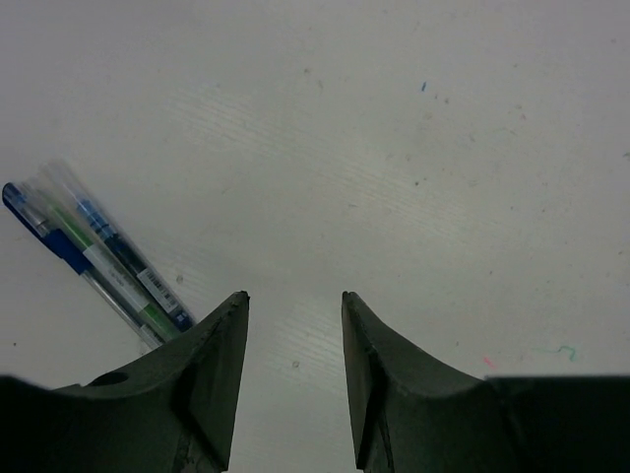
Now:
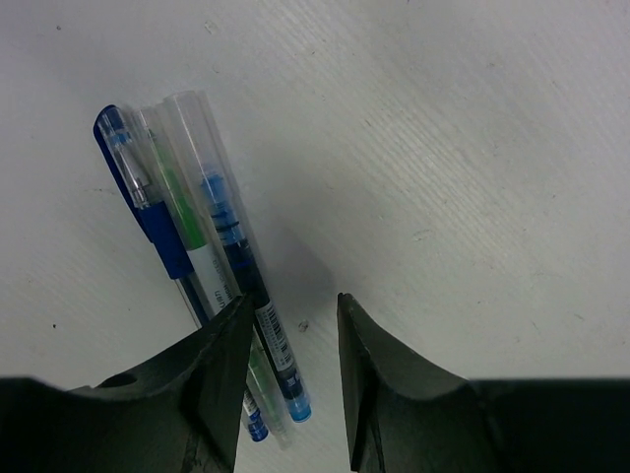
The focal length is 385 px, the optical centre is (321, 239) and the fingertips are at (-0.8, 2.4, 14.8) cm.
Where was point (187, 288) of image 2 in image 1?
[93, 279]
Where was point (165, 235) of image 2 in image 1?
[65, 246]
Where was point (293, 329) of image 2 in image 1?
[173, 283]
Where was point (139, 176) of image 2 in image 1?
[38, 217]
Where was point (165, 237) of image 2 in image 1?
[66, 248]
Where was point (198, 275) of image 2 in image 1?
[94, 265]
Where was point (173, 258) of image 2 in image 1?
[75, 259]
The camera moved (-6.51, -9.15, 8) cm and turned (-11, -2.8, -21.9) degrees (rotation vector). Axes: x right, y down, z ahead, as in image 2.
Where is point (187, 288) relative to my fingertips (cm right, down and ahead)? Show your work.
In image 1: (93, 279)
Lens distortion: small
Without the rotation = (93, 279) rotated by (11, 2.8, 21.9) degrees = (129, 123)
Disparity in y = 123 - 288 = -165 px
Pixels from centre = 123 - 239 = -116 px
Depth = (focal length * move down - pixels from centre * move ahead) / disparity = (385 * (-9.15) - (-116) * 8) / (-165) = (-3522.75 - (-928)) / (-165) = -2594.75 / (-165) = 15.7 cm
Right of the camera = (x - centre x) * depth / focal length = (187 - 321) * 15.7 / 385 = -5.5 cm
Down from the camera = (y - centre y) * depth / focal length = (288 - 239) * 15.7 / 385 = 2.0 cm
From the fingertips = (right, down, depth) - fingertips = (-5.5, 2.0, 15.7) - (-0.8, 2.4, 14.8) = (-4.7, -0.4, 0.9) cm
Between the fingers? maybe
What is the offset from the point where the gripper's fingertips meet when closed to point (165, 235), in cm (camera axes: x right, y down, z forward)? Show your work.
In image 1: (65, 246)
Lens distortion: small
Without the rotation = (65, 246) rotated by (11, 2.8, 21.9) degrees = (112, 80)
Disparity in y = 80 - 235 = -155 px
Pixels from centre = 80 - 239 = -159 px
Depth = (focal length * move down - pixels from centre * move ahead) / disparity = (385 * (-9.15) - (-159) * 8) / (-155) = (-3522.75 - (-1272)) / (-155) = -2250.75 / (-155) = 14.5 cm
Right of the camera = (x - centre x) * depth / focal length = (165 - 321) * 14.5 / 385 = -5.9 cm
Down from the camera = (y - centre y) * depth / focal length = (235 - 239) * 14.5 / 385 = -0.2 cm
From the fingertips = (right, down, depth) - fingertips = (-5.9, -0.2, 14.5) - (-0.8, 2.4, 14.8) = (-5.1, -2.6, -0.3) cm
Between the fingers? no
